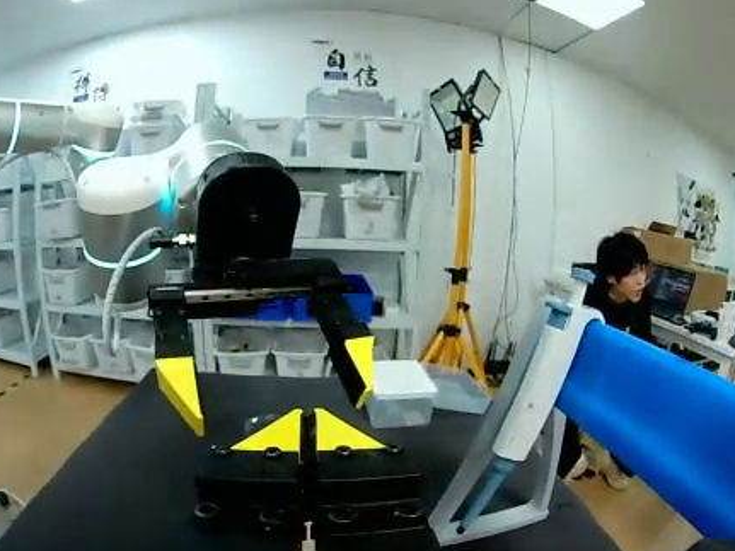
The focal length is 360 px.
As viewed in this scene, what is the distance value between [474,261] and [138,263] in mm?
2400

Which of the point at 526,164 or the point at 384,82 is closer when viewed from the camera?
the point at 384,82

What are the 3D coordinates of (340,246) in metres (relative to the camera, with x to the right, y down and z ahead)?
(-0.138, -0.148, 1.833)

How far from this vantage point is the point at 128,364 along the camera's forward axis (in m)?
1.746

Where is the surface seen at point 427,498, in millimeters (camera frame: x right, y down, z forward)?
(84, 272, 380)

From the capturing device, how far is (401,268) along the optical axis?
2383 millimetres

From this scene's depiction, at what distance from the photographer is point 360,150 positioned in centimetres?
188.5

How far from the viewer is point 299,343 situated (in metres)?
2.109

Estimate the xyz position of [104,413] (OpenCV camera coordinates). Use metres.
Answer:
(-1.416, 0.772, 1.486)

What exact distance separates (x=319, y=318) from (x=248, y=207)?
3.36 inches

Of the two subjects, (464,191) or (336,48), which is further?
(336,48)

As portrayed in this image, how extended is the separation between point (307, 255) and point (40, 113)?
199.0cm

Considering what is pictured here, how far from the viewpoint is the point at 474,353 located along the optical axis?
2.208 m

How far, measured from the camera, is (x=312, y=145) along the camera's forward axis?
1789mm

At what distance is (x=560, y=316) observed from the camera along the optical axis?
0.222 metres

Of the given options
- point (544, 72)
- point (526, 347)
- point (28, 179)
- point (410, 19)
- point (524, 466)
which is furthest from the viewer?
point (544, 72)

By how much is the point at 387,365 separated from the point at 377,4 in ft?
8.160

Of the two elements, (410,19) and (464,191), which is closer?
(464,191)

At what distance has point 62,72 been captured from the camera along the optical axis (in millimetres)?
1787

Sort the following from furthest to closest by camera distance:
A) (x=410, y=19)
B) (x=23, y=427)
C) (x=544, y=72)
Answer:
(x=544, y=72), (x=410, y=19), (x=23, y=427)

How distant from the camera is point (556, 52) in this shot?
2.346 metres

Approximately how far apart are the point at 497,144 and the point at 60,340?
3276mm

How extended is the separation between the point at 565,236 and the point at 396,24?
2.060 metres
